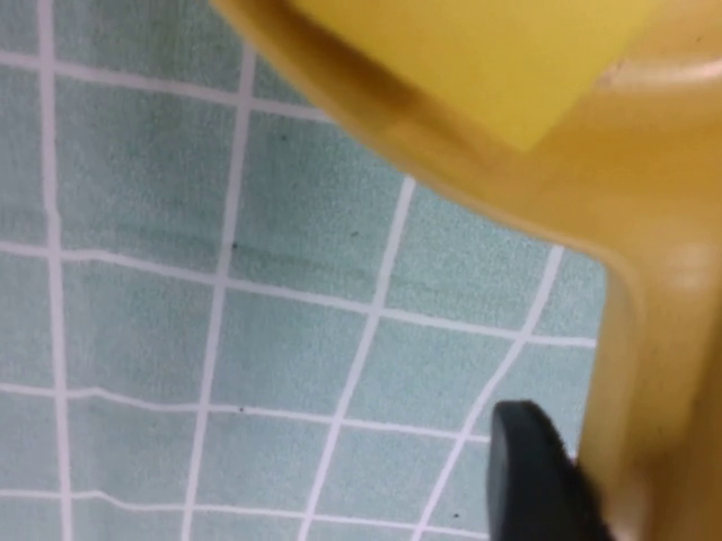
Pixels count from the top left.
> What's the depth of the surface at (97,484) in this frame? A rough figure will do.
Judging by eye, the surface at (97,484) is 0.21 m from the camera.
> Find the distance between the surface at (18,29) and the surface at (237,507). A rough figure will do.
A string stretched from the surface at (18,29) to the surface at (237,507) would measure 0.16 m.
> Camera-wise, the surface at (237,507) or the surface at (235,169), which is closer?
Comparing the surface at (237,507) and the surface at (235,169), the smaller distance from the camera belongs to the surface at (235,169).
